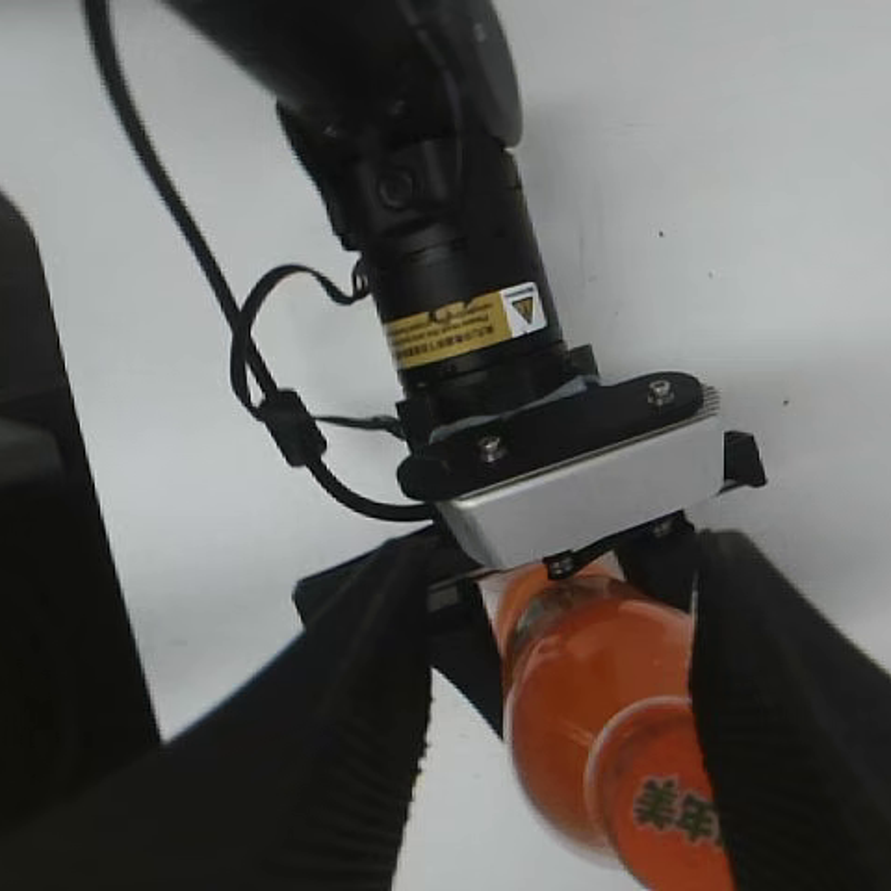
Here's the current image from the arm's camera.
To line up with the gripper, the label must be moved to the right in this image.
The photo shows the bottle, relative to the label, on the right.
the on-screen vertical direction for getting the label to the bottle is down
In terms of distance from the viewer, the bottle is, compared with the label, closer.
